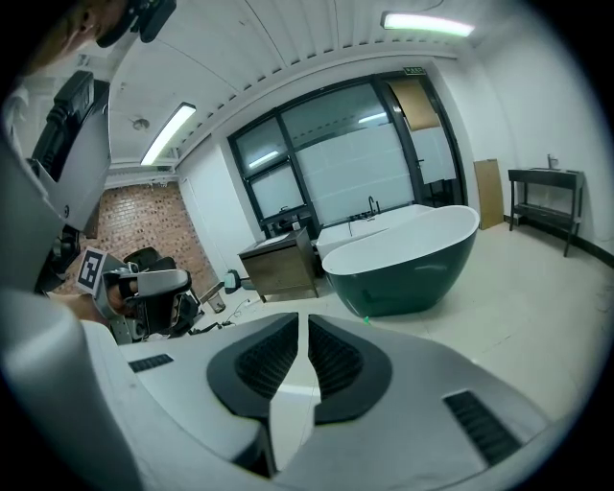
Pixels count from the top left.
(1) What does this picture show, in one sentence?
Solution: It shows a fisheye view over a gripper's jaws into a white room with a dark green bathtub, a wooden cabinet and black-framed glass panels.
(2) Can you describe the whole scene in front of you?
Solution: A bright room with white walls and a pale, shiny floor holds a freestanding bathtub that is dark green outside and white inside. Behind it are a dark wooden cabinet and large black-framed glass panels, with a dark table against the right wall. On the left there is a brick-patterned wall and another device with a black-and-white square marker on it.
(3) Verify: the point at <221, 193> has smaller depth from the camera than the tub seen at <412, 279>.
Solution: no
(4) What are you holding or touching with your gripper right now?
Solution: Nothing; the gripper is empty.
